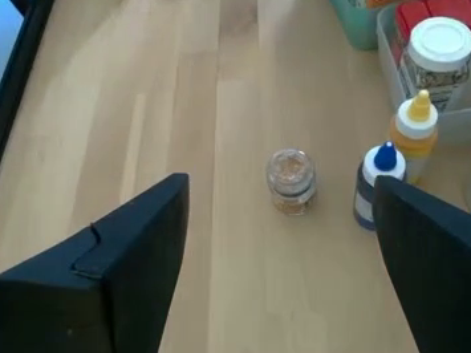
As the wrist camera sees it, which direction, right or left, brings the gripper toward contact with the blue-capped bottle at (382, 162)?
A. left
B. right
B. right
If the gripper pushed the yellow bottle at (414, 120) sideways away from itself, which way would the yellow bottle at (414, 120) slide, right or left, from the camera's view?
A. left
B. right
B. right
